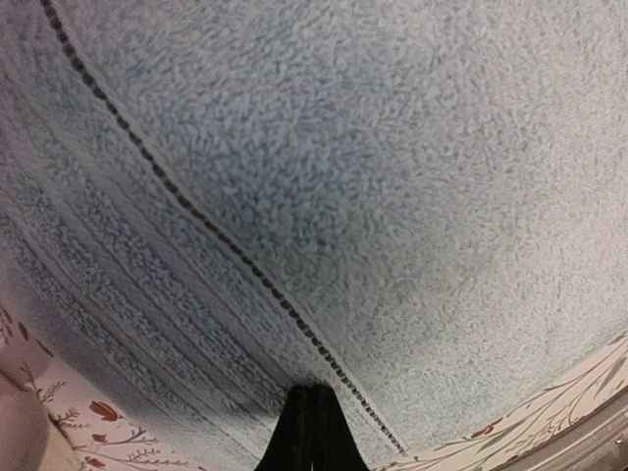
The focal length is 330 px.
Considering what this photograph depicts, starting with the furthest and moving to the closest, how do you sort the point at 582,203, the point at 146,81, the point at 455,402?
the point at 455,402 → the point at 582,203 → the point at 146,81

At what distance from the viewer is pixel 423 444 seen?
0.12 meters

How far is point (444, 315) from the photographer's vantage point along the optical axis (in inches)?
3.33

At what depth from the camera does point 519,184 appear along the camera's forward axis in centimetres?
7.1

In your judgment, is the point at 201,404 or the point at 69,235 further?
the point at 201,404

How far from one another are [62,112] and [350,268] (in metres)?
0.07

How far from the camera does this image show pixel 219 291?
0.07 metres

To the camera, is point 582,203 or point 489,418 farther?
point 489,418

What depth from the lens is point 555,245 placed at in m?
0.08

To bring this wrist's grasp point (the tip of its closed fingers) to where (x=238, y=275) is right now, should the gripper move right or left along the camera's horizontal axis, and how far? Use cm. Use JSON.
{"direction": "left", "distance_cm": 1.7}

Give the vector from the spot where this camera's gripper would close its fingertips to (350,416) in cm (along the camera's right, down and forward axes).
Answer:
(1.3, 1.0, 0.6)

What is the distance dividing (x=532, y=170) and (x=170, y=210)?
85 millimetres

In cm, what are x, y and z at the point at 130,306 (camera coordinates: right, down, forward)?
(-4.6, 1.9, 7.5)

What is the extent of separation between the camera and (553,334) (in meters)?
0.10

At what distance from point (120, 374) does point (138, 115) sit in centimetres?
7.6

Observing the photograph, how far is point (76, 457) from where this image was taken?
105 mm

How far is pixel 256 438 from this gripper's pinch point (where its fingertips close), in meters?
0.03

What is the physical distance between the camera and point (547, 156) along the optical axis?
6.9 cm

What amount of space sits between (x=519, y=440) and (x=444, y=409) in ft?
0.28

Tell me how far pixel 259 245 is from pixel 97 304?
0.157 feet

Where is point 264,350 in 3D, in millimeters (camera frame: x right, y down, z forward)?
(-12, 31, 83)

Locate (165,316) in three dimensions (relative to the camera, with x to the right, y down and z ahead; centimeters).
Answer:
(-3.7, 2.1, 7.7)

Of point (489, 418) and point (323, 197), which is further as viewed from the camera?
point (489, 418)

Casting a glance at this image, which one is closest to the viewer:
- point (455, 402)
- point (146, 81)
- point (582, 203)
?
point (146, 81)

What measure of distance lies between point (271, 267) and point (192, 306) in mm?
22

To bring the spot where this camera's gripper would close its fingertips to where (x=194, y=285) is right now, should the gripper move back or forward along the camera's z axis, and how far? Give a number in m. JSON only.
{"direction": "back", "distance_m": 0.020}

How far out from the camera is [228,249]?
0.234 feet
